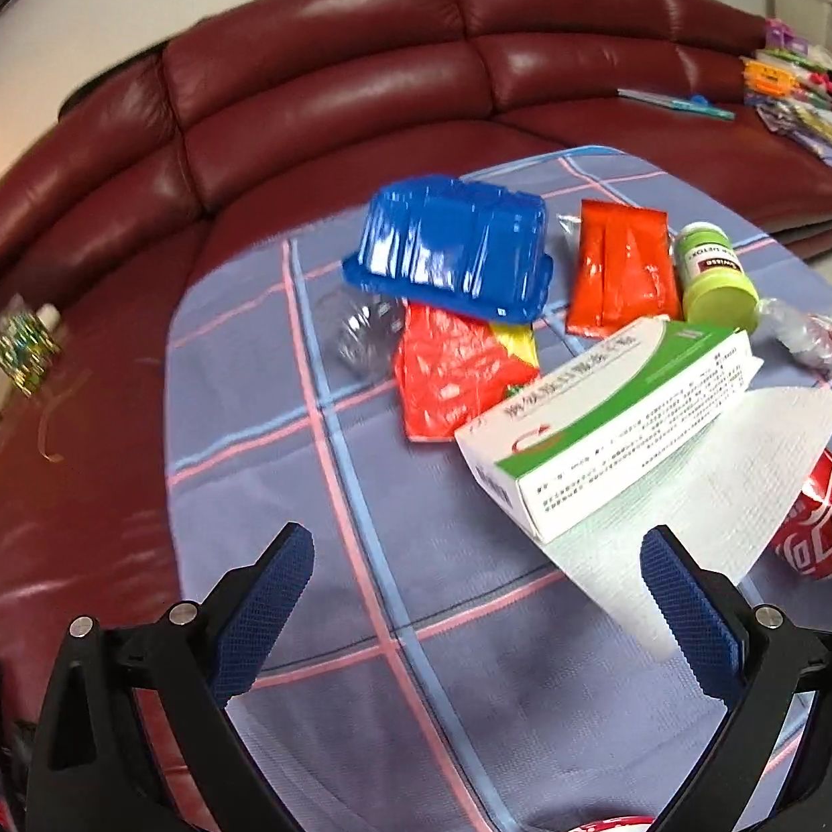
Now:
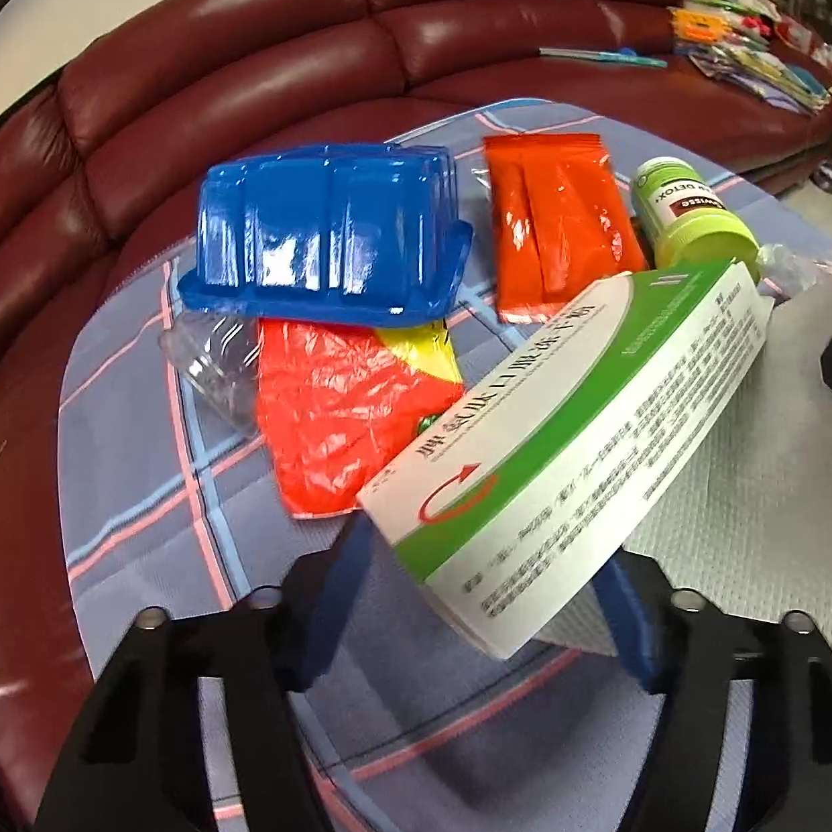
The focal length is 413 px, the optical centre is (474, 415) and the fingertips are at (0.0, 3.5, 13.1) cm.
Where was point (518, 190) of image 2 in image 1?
[598, 243]
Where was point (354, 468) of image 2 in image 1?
[461, 411]
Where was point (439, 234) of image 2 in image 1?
[538, 267]
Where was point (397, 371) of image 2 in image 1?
[499, 352]
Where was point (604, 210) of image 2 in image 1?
[656, 269]
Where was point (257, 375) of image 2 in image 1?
[400, 339]
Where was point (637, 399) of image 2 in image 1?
[648, 408]
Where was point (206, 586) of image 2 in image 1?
[321, 489]
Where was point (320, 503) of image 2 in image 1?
[434, 431]
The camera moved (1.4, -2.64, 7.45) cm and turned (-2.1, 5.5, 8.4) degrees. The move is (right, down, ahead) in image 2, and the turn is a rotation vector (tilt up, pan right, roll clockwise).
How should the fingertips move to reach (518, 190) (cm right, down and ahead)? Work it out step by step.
Same point in image 1: (598, 243)
Lens distortion: too large to triangulate
Estimated depth ≈ 17.7 cm
Right of the camera ≈ 2.1 cm
Down from the camera ≈ -10.9 cm
From the fingertips = (right, down, depth) - fingertips = (2.1, -10.9, 17.7) - (0.0, 3.5, 13.1) = (2.1, -14.4, 4.6) cm
If I closed now, would that point be between the fingertips? no
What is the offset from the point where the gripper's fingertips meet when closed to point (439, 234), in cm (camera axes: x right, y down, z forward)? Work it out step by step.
Same point in image 1: (538, 267)
Lens distortion: too large to triangulate
Estimated depth ≈ 13.6 cm
Right of the camera ≈ -1.2 cm
Down from the camera ≈ -6.4 cm
From the fingertips = (right, down, depth) - fingertips = (-1.2, -6.4, 13.6) - (0.0, 3.5, 13.1) = (-1.2, -9.9, 0.5) cm
If I closed now, would that point be between the fingertips? no
